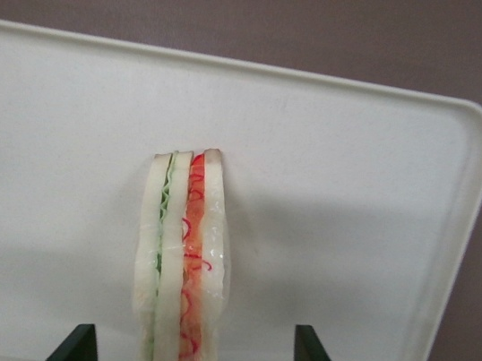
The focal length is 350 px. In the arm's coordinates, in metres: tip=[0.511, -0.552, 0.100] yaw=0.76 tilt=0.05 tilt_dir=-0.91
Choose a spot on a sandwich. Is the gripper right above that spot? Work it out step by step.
Sandwich: pixel (180, 279)
Spot straight below the gripper: (200, 316)
Error right in the picture ≈ -0.010 m
Error up in the picture ≈ 0.018 m
Picture right, in the arm's axes = (cos(yaw), sin(yaw)) = (cos(0.76), sin(0.76)) = (0.725, 0.689)
Picture up, in the arm's axes = (-sin(yaw), cos(yaw)) = (-0.689, 0.725)
Move = error right · picture right + error up · picture up = -0.010 · (0.725, 0.689) + 0.018 · (-0.689, 0.725) = (-0.020, 0.006) m
Goal = tip + move = (0.511, -0.552) + (-0.020, 0.006) = (0.491, -0.546) m
Length of the move = √((-0.020)² + 0.006²) = 0.021 m
Lined up (within 0.02 m)? 0.021 ≥ 0.02, so no
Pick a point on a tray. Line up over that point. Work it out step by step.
Tray: pixel (356, 198)
Spot straight below the gripper: (200, 316)
Error right in the picture ≈ 0.106 m
Error up in the picture ≈ 0.047 m
Picture right, in the arm's axes = (cos(yaw), sin(yaw)) = (cos(0.76), sin(0.76)) = (0.725, 0.689)
Picture up, in the arm's axes = (-sin(yaw), cos(yaw)) = (-0.689, 0.725)
Move = error right · picture right + error up · picture up = 0.106 · (0.725, 0.689) + 0.047 · (-0.689, 0.725) = (0.044, 0.107) m
Goal = tip + move = (0.511, -0.552) + (0.044, 0.107) = (0.555, -0.445) m
Length of the move = √(0.044² + 0.107²) = 0.116 m
Lined up already (within 0.02 m)? 0.116 ≥ 0.02, so no
